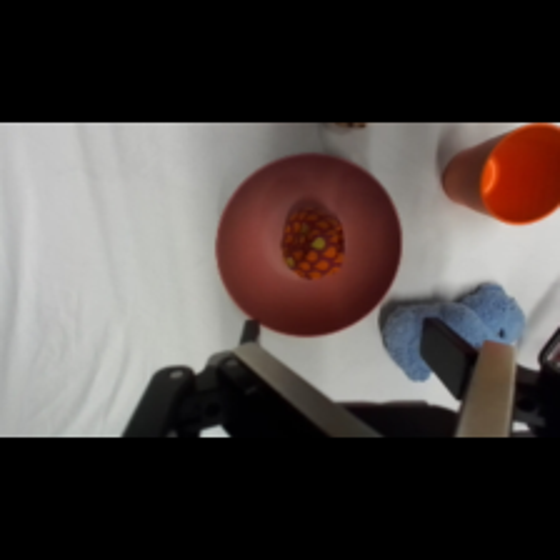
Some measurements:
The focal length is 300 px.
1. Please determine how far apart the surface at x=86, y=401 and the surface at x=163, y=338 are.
approximately 0.143 m
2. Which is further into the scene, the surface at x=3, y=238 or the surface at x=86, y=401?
the surface at x=86, y=401
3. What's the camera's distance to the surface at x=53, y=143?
approximately 0.303 m
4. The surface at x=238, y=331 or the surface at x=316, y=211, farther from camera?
the surface at x=238, y=331
